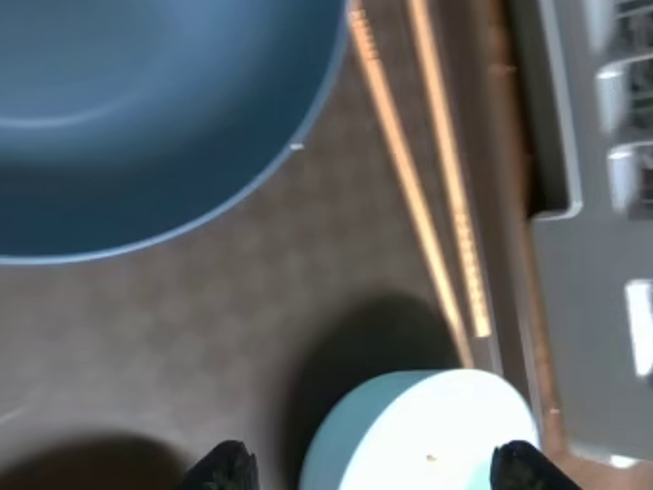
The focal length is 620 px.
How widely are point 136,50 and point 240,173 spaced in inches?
2.60

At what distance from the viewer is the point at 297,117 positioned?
21.6 cm

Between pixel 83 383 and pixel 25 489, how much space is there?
0.039 meters

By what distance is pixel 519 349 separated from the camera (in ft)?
1.128

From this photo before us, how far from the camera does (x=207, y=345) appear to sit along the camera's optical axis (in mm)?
253

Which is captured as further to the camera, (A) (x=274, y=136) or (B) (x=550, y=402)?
(B) (x=550, y=402)

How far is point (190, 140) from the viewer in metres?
0.225

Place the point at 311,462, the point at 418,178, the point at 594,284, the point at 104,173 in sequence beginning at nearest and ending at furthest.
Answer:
the point at 104,173 → the point at 311,462 → the point at 418,178 → the point at 594,284

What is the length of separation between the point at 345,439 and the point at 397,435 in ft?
0.138

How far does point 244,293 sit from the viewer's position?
0.260m

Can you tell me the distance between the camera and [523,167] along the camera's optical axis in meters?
0.346

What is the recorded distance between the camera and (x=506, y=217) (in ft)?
1.101

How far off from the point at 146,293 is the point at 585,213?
0.726 feet

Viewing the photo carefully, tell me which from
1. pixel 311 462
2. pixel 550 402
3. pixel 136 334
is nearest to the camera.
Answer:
pixel 136 334

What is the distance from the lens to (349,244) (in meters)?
0.286

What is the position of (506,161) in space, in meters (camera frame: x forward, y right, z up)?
(0.336, 0.099, 0.046)

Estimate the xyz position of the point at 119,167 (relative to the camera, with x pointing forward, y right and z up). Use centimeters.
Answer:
(21.8, -7.0, 2.6)

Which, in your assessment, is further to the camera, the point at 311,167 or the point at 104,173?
the point at 311,167

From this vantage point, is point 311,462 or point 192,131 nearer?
point 192,131

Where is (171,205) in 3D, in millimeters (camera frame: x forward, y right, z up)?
(202, -49, 12)

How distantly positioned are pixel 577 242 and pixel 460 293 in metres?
0.071

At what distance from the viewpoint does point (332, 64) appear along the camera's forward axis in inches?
8.59

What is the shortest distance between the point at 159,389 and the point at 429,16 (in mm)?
212
